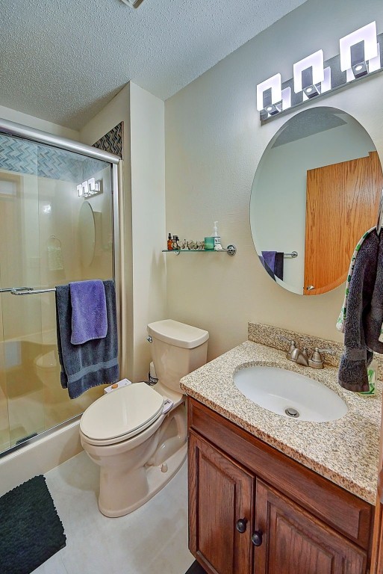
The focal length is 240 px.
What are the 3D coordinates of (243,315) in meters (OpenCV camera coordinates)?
(0.30, 0.16, 1.38)

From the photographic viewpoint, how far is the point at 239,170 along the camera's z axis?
1324 mm

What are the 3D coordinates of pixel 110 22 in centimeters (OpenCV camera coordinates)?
(-39, -128, 117)

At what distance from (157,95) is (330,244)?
157 cm

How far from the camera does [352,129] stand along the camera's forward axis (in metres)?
0.94

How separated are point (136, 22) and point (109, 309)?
1537 millimetres

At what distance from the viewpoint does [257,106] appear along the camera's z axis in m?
1.20

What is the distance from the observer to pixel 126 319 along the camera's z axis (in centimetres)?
176

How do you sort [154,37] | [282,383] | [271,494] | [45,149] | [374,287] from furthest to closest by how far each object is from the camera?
[45,149]
[154,37]
[282,383]
[271,494]
[374,287]

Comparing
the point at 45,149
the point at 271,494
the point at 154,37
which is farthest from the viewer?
the point at 45,149

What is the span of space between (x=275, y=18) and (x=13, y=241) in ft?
6.67

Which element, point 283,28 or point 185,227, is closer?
point 283,28

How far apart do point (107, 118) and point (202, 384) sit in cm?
198

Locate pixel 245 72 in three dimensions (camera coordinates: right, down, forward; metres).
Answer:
(0.28, -1.13, 1.28)

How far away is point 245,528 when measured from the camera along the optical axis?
750 mm

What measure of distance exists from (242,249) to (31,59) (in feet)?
5.36

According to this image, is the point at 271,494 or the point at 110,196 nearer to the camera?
the point at 271,494

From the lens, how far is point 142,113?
64.6 inches

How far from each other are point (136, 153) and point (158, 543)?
2.16 meters

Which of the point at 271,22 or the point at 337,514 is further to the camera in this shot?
the point at 271,22

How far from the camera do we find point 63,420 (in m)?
1.67

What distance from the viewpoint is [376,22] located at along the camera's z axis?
87cm

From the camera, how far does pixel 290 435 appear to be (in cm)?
64
